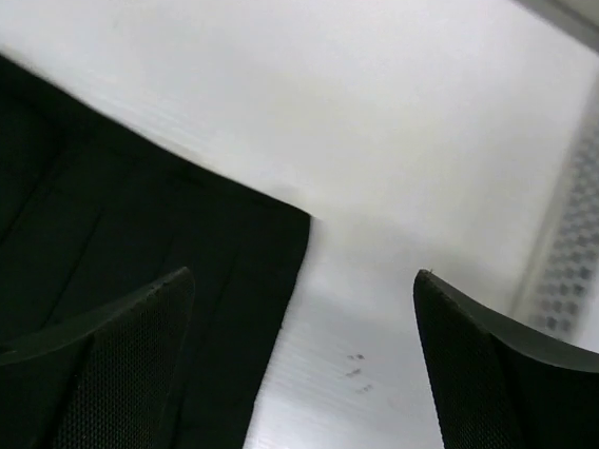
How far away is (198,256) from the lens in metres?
0.262

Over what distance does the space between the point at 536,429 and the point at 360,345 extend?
0.721 ft

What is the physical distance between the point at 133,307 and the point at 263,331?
168mm

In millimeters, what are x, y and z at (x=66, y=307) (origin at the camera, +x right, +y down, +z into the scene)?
(-137, 49, 248)

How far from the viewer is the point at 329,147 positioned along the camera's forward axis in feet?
0.917

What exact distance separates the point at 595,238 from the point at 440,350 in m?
0.162

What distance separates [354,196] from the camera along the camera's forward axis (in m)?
0.281

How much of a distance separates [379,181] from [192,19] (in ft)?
0.528

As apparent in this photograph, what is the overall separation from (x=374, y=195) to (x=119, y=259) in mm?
168

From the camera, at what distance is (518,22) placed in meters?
0.307

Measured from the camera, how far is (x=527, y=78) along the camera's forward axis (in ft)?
1.007

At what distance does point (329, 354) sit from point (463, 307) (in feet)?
0.606

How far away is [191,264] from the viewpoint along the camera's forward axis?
261mm

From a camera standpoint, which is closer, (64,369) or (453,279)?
(64,369)

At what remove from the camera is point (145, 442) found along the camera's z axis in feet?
0.370

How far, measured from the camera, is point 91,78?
25.6cm

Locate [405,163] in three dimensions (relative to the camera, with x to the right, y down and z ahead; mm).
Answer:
(75, -43, 288)

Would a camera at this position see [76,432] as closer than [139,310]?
Yes

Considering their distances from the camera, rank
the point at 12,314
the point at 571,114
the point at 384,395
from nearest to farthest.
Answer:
the point at 12,314 < the point at 384,395 < the point at 571,114

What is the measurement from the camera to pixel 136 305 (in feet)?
0.357

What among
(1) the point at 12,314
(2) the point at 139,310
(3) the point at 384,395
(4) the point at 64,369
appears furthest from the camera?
(3) the point at 384,395

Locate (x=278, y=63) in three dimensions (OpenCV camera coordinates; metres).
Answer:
(-0.013, -0.107, 0.275)

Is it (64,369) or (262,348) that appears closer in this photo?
(64,369)
